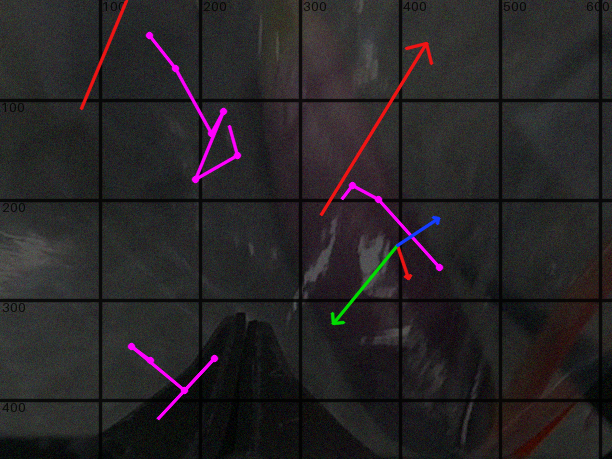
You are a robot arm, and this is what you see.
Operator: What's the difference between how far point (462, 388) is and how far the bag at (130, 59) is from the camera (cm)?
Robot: 3.6 cm.
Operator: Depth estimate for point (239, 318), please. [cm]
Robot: 14.8 cm.
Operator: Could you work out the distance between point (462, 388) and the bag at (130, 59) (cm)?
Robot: 14.5 cm.
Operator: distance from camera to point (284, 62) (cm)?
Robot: 19.0 cm.
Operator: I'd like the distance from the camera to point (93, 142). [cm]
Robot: 17.9 cm.
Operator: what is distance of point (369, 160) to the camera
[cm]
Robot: 19.4 cm.
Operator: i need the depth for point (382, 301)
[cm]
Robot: 19.9 cm.
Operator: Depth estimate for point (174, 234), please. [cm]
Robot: 19.7 cm.
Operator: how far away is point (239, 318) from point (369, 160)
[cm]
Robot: 7.1 cm.
